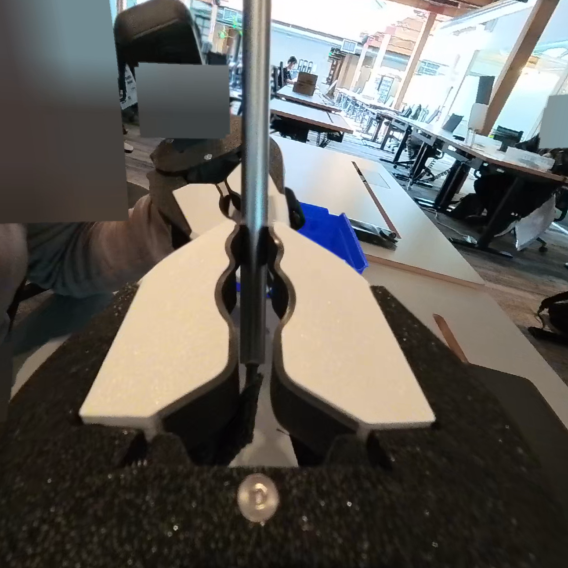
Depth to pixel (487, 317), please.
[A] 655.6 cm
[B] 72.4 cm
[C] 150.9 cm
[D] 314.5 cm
B

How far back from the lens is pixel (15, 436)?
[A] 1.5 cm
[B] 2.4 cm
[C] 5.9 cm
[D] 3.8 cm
C

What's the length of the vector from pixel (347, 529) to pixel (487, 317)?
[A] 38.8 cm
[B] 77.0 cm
B

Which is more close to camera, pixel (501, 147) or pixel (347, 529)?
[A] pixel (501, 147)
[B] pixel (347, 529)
B

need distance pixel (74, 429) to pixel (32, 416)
0.9 cm

